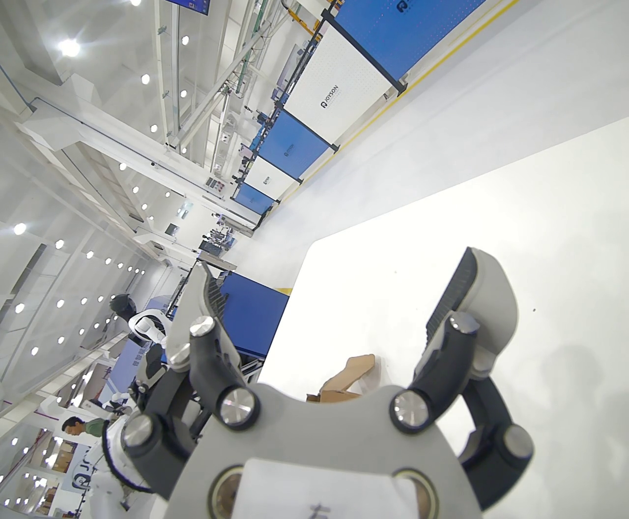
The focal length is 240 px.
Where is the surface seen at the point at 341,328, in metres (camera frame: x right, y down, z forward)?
(0.055, 0.181, 0.565)

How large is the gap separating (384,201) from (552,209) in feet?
5.76

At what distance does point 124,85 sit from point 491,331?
5.58 metres

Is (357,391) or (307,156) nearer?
(357,391)

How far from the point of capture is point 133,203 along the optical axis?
5.20 m

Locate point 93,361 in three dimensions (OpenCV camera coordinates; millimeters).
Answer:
(-5202, 2505, 5062)

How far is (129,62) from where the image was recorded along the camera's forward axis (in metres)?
3.43

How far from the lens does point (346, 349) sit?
0.52 m

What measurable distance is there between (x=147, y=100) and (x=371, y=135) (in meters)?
4.41

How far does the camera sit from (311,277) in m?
0.84

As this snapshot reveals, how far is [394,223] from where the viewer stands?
605mm

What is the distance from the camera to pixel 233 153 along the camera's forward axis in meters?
5.57

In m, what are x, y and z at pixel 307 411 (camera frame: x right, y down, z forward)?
(-0.003, 0.039, 0.058)

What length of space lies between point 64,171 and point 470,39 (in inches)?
225.34

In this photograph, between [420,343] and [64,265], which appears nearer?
[420,343]

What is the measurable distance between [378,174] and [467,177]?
3.495ft

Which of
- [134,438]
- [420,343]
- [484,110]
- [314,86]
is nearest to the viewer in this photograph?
[134,438]

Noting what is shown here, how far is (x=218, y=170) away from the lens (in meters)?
5.73

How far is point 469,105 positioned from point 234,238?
542.6 centimetres

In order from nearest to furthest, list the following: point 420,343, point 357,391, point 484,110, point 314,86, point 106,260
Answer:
1. point 420,343
2. point 357,391
3. point 484,110
4. point 314,86
5. point 106,260

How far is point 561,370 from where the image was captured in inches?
9.18

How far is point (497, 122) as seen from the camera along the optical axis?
1.42 m
